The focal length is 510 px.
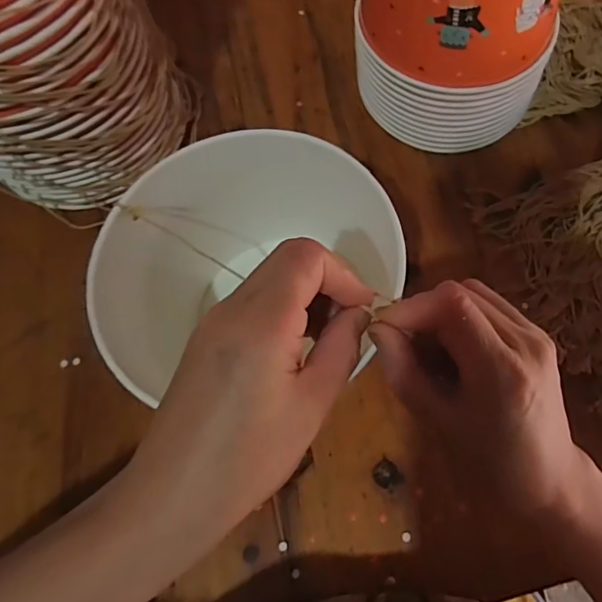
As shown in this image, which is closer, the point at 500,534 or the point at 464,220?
the point at 500,534

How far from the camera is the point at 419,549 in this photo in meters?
0.354

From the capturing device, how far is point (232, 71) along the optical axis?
1.590 feet

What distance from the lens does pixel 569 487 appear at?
0.247 meters

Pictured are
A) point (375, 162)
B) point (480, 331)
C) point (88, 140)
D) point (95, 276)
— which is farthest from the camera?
point (375, 162)

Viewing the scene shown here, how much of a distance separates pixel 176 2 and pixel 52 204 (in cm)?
25.4

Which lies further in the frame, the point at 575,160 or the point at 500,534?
the point at 575,160

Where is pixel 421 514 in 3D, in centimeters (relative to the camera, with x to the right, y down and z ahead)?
(8.3, 13.9, 36.0)

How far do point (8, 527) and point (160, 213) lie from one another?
235 mm

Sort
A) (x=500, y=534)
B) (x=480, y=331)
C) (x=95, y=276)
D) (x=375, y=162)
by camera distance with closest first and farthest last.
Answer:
(x=480, y=331), (x=95, y=276), (x=500, y=534), (x=375, y=162)

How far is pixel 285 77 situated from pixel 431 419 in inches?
14.53

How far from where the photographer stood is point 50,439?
1.340 feet

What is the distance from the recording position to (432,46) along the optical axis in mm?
326

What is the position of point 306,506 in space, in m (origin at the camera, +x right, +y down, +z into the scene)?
(0.007, 0.134, 0.374)

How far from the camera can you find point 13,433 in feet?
1.358

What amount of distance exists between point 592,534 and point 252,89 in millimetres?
431

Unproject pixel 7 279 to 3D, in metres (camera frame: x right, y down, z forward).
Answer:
(-0.226, -0.022, 0.447)

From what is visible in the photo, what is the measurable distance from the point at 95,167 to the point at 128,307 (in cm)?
15.3

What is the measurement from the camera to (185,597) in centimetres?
36.6

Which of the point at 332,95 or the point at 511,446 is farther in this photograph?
the point at 332,95

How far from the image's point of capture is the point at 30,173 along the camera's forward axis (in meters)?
0.406

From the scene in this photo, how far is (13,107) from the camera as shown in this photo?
337 millimetres

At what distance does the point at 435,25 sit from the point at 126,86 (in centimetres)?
22.5
